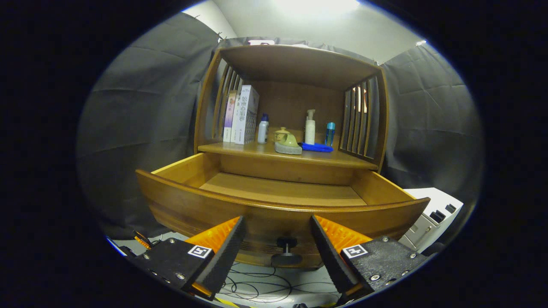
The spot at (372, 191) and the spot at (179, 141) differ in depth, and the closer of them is the spot at (372, 191).
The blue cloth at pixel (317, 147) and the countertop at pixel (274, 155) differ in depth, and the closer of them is the countertop.
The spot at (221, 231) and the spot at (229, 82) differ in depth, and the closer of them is the spot at (221, 231).
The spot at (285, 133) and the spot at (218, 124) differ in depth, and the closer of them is the spot at (218, 124).
